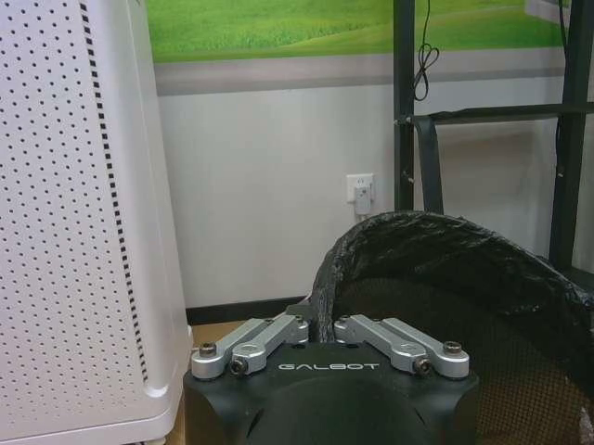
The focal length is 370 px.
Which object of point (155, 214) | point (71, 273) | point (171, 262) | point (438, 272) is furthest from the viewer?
point (171, 262)

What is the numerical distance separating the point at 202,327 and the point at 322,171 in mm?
595

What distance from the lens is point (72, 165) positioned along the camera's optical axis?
51.1cm

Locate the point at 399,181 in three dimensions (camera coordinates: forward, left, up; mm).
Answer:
(969, -268, 126)

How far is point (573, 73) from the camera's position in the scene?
1.01 metres

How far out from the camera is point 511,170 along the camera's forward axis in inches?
45.43

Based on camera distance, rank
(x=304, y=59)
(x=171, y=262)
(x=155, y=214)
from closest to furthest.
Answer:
(x=155, y=214) → (x=171, y=262) → (x=304, y=59)

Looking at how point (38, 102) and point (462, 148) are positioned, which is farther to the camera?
point (462, 148)

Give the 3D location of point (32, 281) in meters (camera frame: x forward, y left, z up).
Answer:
(0.534, 0.393, -0.078)

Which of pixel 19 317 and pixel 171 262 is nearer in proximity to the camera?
pixel 19 317

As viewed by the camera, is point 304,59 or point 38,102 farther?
point 304,59

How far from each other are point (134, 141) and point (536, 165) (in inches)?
46.58

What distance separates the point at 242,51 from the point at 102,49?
0.55 m

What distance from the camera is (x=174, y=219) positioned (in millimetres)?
1055

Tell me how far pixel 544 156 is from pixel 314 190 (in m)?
0.75

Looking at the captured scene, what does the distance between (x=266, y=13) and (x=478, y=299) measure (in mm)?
954

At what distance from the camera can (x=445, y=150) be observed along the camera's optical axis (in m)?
1.11

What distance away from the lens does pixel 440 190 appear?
33.30 inches

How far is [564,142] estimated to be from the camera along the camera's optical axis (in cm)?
104.5

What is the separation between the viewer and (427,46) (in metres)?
1.04

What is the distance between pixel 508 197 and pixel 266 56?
0.87 m

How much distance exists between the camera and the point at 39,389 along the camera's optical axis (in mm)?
569

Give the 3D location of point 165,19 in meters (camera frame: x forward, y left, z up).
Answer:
(0.944, 0.346, 0.547)
